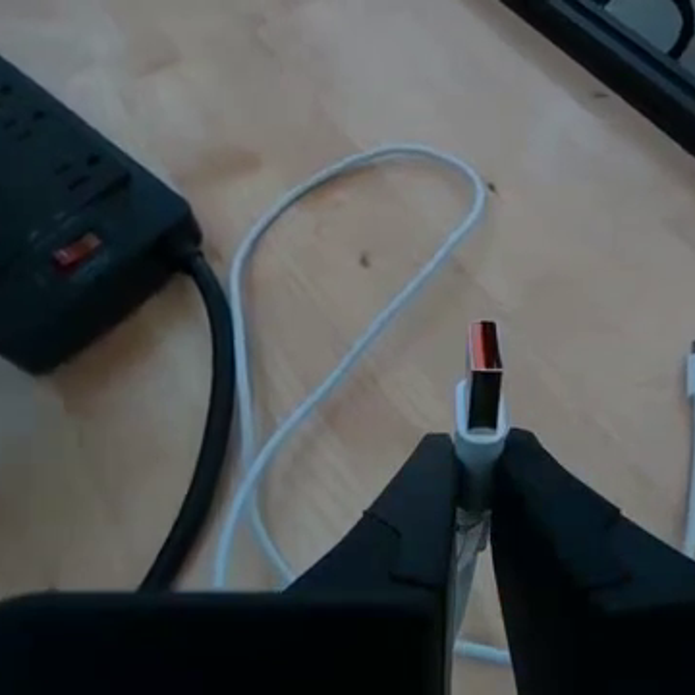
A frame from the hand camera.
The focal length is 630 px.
Test item: indicate whether the black power strip at pixel (37, 215) is located left or right of the gripper. left
How deep is the black power strip at pixel (37, 215) relative to the fingertips, in the gripper's pointing direction? [centimetres] Leave out the unit. 18.1
Before grasping, in my camera's picture, do I need to go up or down to point straight at the black power strip at pixel (37, 215)? up
